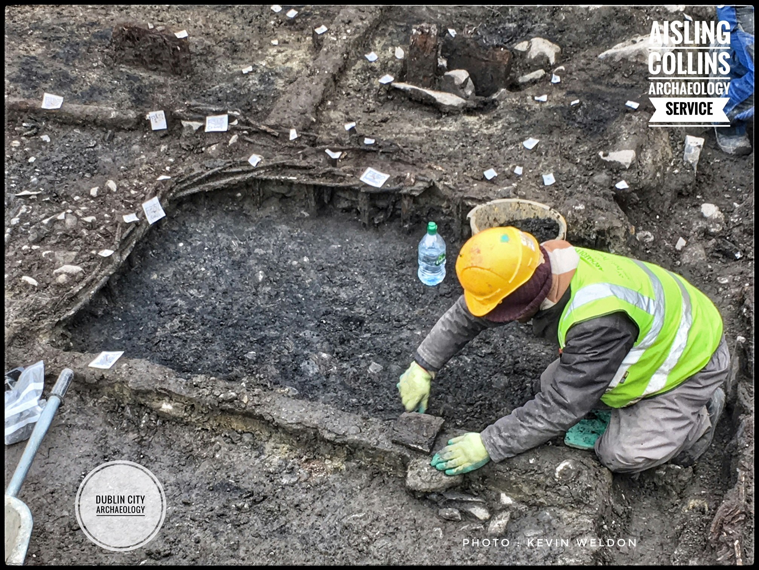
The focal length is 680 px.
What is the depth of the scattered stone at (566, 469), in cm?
315.8
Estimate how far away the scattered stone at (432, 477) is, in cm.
320.5
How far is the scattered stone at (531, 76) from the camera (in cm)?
648.8
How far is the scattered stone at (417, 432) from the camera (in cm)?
334.0
